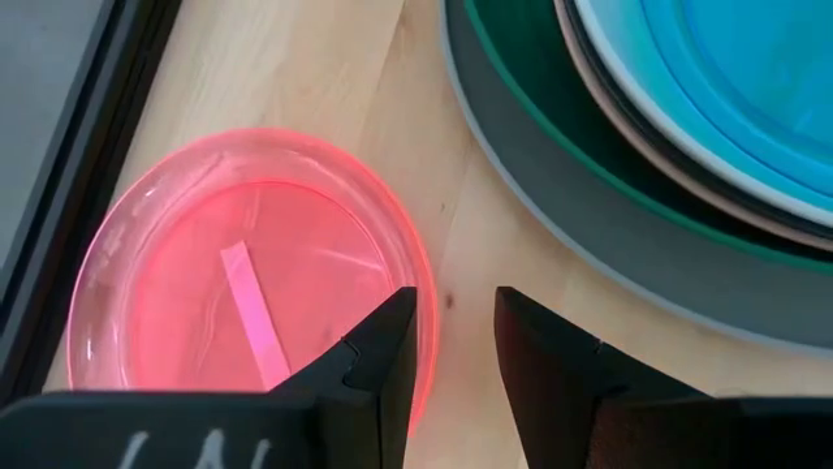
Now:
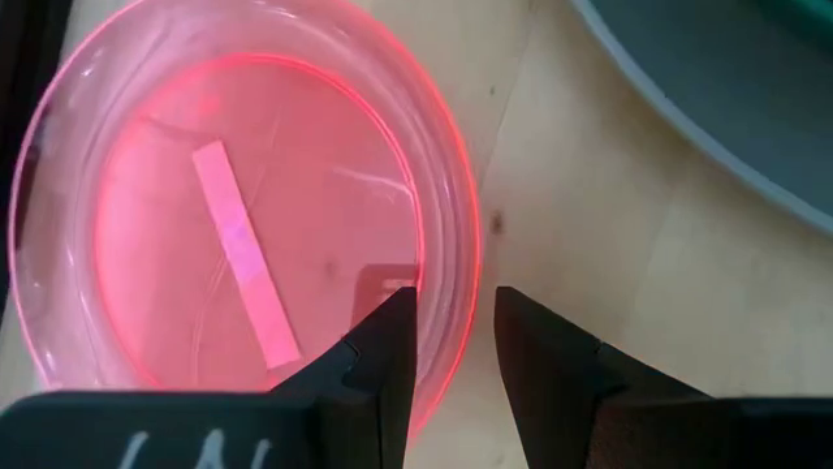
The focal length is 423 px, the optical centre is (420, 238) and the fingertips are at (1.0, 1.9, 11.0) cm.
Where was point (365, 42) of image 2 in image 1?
[352, 175]
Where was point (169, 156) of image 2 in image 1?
[202, 253]
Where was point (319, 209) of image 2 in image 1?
[318, 289]
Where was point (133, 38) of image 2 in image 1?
[186, 170]
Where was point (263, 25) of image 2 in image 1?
[283, 161]
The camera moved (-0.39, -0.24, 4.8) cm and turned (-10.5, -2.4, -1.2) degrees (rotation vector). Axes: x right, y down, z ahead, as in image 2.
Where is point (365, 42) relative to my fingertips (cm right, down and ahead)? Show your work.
In image 1: (352, 175)
Lens distortion: small
With the camera's turn undone = (352, 175) rotated by (10.5, 2.4, 1.2) degrees = (370, 92)
Disparity in y = 92 - 42 = 50 px
Pixels from centre = 92 - 238 = -146 px
Depth = (focal length * move down - pixels from centre * move ahead) / disparity = (423 * (-0.24) - (-146) * 4.8) / 50 = (-101.52 - (-700.8)) / 50 = 599.28 / 50 = 12.0 cm
Right of the camera = (x - centre x) * depth / focal length = (365 - 420) * 12.0 / 423 = -1.6 cm
Down from the camera = (y - centre y) * depth / focal length = (42 - 238) * 12.0 / 423 = -5.6 cm
From the fingertips = (right, down, depth) - fingertips = (-1.6, -5.6, 12.0) - (1.0, 1.9, 11.0) = (-2.6, -7.5, 1.0) cm
Would closing now pinch that exact spot? no
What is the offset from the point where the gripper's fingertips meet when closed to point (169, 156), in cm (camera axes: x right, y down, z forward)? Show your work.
In image 1: (202, 253)
Lens distortion: small
With the camera's turn undone = (202, 253) rotated by (10.5, 2.4, 1.2) degrees = (222, 171)
Disparity in x = 222 - 169 = 53 px
Pixels from centre = 222 - 420 = -198 px
Depth = (focal length * move right - pixels from centre * move ahead) / disparity = (423 * (-0.39) - (-198) * 4.8) / 53 = (-164.97 - (-950.4)) / 53 = 785.43 / 53 = 14.8 cm
Right of the camera = (x - centre x) * depth / focal length = (169 - 420) * 14.8 / 423 = -8.8 cm
Down from the camera = (y - centre y) * depth / focal length = (156 - 238) * 14.8 / 423 = -2.9 cm
From the fingertips = (right, down, depth) - fingertips = (-8.8, -2.9, 14.8) - (1.0, 1.9, 11.0) = (-9.8, -4.8, 3.8) cm
Would closing now pinch that exact spot? no
